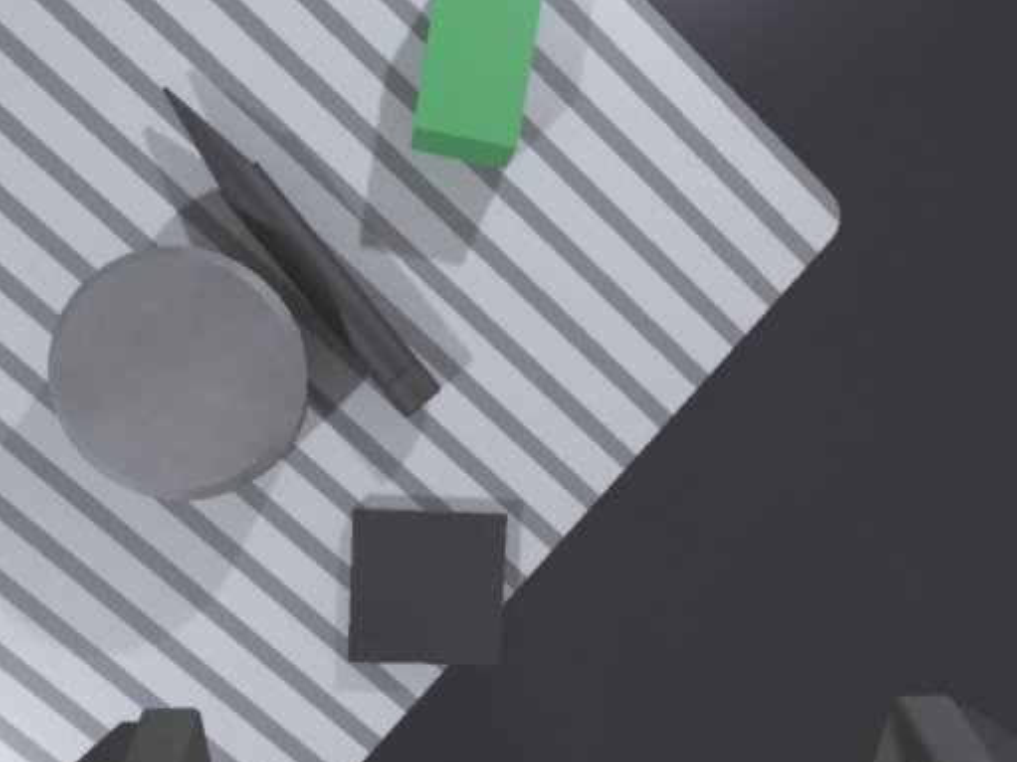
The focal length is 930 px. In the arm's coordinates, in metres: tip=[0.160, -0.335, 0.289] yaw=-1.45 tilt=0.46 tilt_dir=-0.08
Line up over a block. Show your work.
Block: at (478, 62)
Where the gripper would land: (416, 529)
Error right in the image ≈ 0.024 m
Error up in the image ≈ 0.161 m
Image right, in the arm's axes = (cos(yaw), sin(yaw)) = (cos(-1.45), sin(-1.45)) = (0.121, -0.993)
Image up, in the arm's axes = (-sin(yaw), cos(yaw)) = (0.993, 0.121)
Move = error right × image right + error up × image up = 0.024 × (0.121, -0.993) + 0.161 × (0.993, 0.121) = (0.163, -0.004) m
New position = tip + move = (0.160, -0.335) + (0.163, -0.004) = (0.323, -0.339) m
Distance to move = √(0.163² + (-0.004)²) = 0.163 m
Already lined up (within 0.02 m)? 0.163 ≥ 0.02, so no
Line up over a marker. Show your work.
Marker: at (311, 265)
Where the gripper would land: (416, 529)
Error right in the image ≈ -0.035 m
Error up in the image ≈ 0.095 m
Image right, in the arm's axes = (cos(yaw), sin(yaw)) = (cos(-1.45), sin(-1.45)) = (0.121, -0.993)
Image up, in the arm's axes = (-sin(yaw), cos(yaw)) = (0.993, 0.121)
Move = error right × image right + error up × image up = -0.035 × (0.121, -0.993) + 0.095 × (0.993, 0.121) = (0.090, 0.046) m
New position = tip + move = (0.160, -0.335) + (0.090, 0.046) = (0.250, -0.289) m
Distance to move = √(0.090² + 0.046²) = 0.101 m
Already lined up (within 0.02 m)? 0.101 ≥ 0.02, so no
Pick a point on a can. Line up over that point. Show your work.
Can: at (178, 373)
Where the gripper would land: (416, 529)
Error right in the image ≈ -0.080 m
Error up in the image ≈ 0.057 m
Image right, in the arm's axes = (cos(yaw), sin(yaw)) = (cos(-1.45), sin(-1.45)) = (0.121, -0.993)
Image up, in the arm's axes = (-sin(yaw), cos(yaw)) = (0.993, 0.121)
Move = error right × image right + error up × image up = -0.080 × (0.121, -0.993) + 0.057 × (0.993, 0.121) = (0.047, 0.086) m
New position = tip + move = (0.160, -0.335) + (0.047, 0.086) = (0.207, -0.249) m
Distance to move = √(0.047² + 0.086²) = 0.098 m
Already lined up (within 0.02 m)? 0.098 ≥ 0.02, so no
